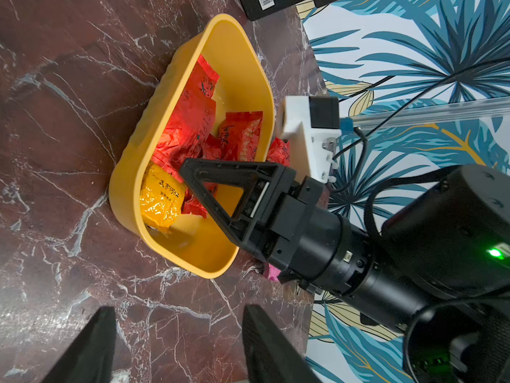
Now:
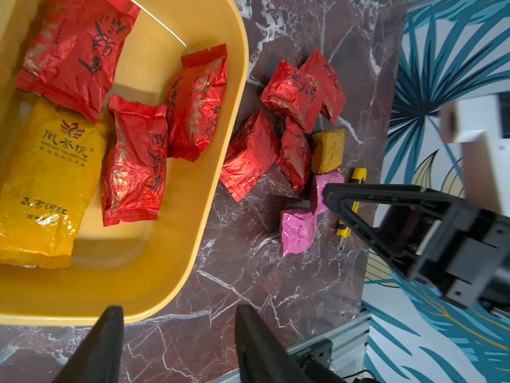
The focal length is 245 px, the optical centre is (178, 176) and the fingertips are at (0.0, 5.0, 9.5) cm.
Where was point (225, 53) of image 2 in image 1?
[261, 116]
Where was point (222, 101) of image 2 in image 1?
[256, 145]
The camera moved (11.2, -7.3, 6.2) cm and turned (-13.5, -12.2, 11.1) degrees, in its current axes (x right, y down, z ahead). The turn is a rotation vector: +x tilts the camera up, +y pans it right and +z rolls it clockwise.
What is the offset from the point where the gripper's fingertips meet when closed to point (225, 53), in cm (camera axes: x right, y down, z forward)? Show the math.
In image 1: (261, 116)
Lens distortion: small
Corrected for the turn = (261, 116) rotated by (13.5, 12.2, -11.1) degrees = (315, 15)
Shift in x = 315 - 225 = 90 px
Pixels from centre = 315 - 178 = 137 px
Depth = (focal length * move right - pixels from centre * move ahead) / shift = (245 * 11.2 - 137 * 6.2) / 90 = (2744 - 849.4) / 90 = 1894.6 / 90 = 21.1 cm
Right of the camera: about 4.1 cm
Down from the camera: about -9.9 cm
Offset = (right, down, depth) - fingertips = (4.1, -9.9, 21.1) - (0.0, 5.0, 9.5) = (4.1, -14.9, 11.6) cm
Between the fingers? no
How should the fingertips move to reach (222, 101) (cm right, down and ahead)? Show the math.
In image 1: (256, 145)
Lens distortion: small
Corrected for the turn = (256, 145) rotated by (13.5, 12.2, -11.1) degrees = (312, 54)
Shift in x = 312 - 222 = 90 px
Pixels from centre = 312 - 178 = 134 px
Depth = (focal length * move right - pixels from centre * move ahead) / shift = (245 * 11.2 - 134 * 6.2) / 90 = (2744 - 830.8) / 90 = 1913.2 / 90 = 21.3 cm
Right of the camera: about 3.8 cm
Down from the camera: about -6.1 cm
Offset = (right, down, depth) - fingertips = (3.8, -6.1, 21.3) - (0.0, 5.0, 9.5) = (3.8, -11.1, 11.8) cm
Between the fingers? no
